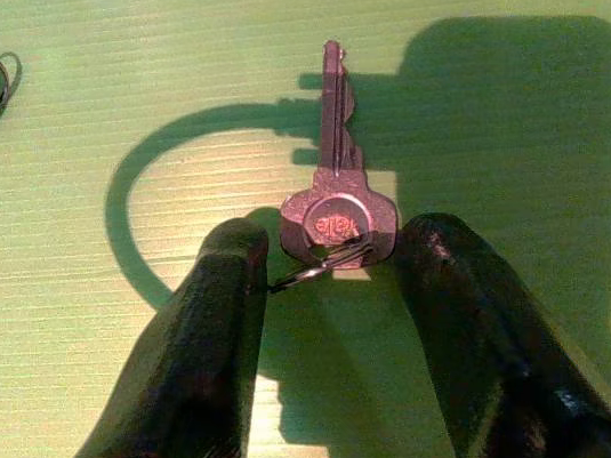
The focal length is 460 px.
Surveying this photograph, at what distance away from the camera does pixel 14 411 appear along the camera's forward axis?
0.122m

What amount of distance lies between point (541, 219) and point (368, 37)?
0.198 ft

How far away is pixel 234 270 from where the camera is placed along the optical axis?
0.263ft

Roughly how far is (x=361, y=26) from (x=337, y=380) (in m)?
0.085

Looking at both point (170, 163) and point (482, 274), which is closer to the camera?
point (482, 274)

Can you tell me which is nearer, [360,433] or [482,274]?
[482,274]

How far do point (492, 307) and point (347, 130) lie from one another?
0.191 feet

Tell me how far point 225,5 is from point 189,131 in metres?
0.034

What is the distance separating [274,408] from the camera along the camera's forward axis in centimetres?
10.8

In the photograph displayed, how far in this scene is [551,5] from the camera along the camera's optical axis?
0.110 metres

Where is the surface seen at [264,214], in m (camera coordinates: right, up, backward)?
(-0.010, 0.004, -0.113)

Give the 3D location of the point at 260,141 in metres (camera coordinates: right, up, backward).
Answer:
(-0.011, 0.022, -0.115)

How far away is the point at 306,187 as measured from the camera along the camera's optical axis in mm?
112

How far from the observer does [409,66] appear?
0.369 feet

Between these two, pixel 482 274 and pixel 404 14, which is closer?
pixel 482 274

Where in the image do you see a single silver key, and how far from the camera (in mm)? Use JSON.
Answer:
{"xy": [335, 189], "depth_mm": 107}

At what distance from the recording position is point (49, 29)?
0.407ft

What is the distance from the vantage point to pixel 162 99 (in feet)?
0.391
